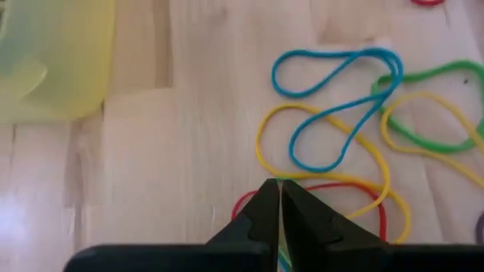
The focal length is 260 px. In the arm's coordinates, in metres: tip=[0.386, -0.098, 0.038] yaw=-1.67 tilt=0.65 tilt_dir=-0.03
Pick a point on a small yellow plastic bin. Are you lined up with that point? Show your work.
Small yellow plastic bin: pixel (56, 31)
Spot straight below the gripper: (279, 196)
Error right in the picture ≈ -0.098 m
Error up in the picture ≈ 0.067 m
Picture right, in the arm's axes = (cos(yaw), sin(yaw)) = (cos(-1.67), sin(-1.67)) = (-0.099, -0.995)
Picture up, in the arm's axes = (-sin(yaw), cos(yaw)) = (0.995, -0.099)
Move = error right × picture right + error up × picture up = -0.098 × (-0.099, -0.995) + 0.067 × (0.995, -0.099) = (0.076, 0.091) m
Goal = tip + move = (0.386, -0.098) + (0.076, 0.091) = (0.462, -0.007) m
Length of the move = √(0.076² + 0.091²) = 0.119 m
Lined up (within 0.02 m)? 0.119 ≥ 0.02, so no
